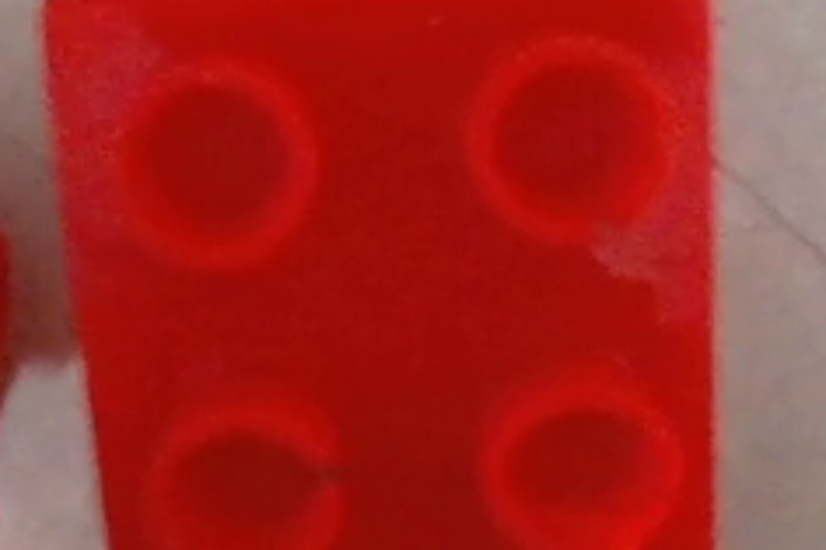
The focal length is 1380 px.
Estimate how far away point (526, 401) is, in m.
0.065
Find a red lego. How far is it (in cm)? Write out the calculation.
Position in the image: (386, 457)
Opposite edges: (110, 530), (716, 514)
Span in pixels = sqrt((716 - 110)**2 + (530 - 514)**2) = 606 px
True span ~ 3.0 cm
Distance from the camera = focal length * true span / span in pixels = 1380 * 3.0 / 606 = 6.8 cm
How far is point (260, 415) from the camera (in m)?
0.064
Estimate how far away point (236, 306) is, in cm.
6.4
